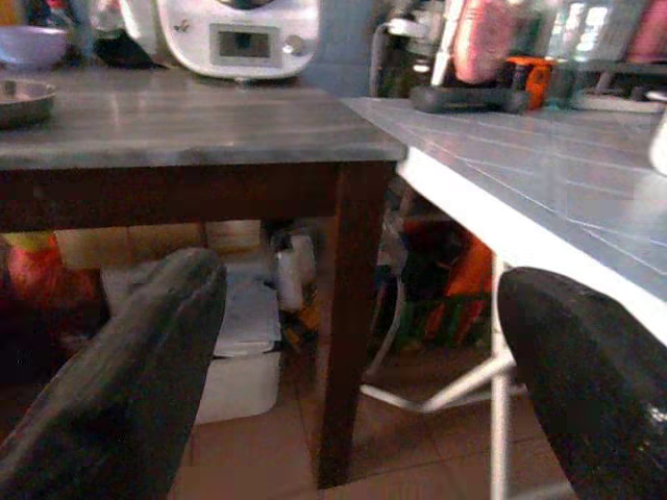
Input: closer one? the surface at (564, 250) / the surface at (475, 232)
Output: surface at (564, 250)
Input: farther from camera: the surface at (543, 425) or the surface at (344, 338)?
Output: surface at (344, 338)
Input: In this picture, how far from the camera is the surface at (459, 259)? Report lengths in centimetres. Digits only.
Output: 97.9
